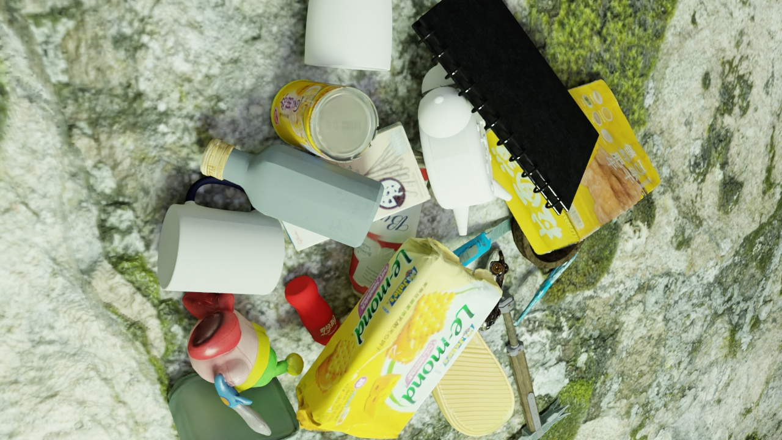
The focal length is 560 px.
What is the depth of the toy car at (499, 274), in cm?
76.0
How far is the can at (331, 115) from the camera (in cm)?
52.4
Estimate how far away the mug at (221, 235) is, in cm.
53.6
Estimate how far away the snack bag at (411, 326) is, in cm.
61.1
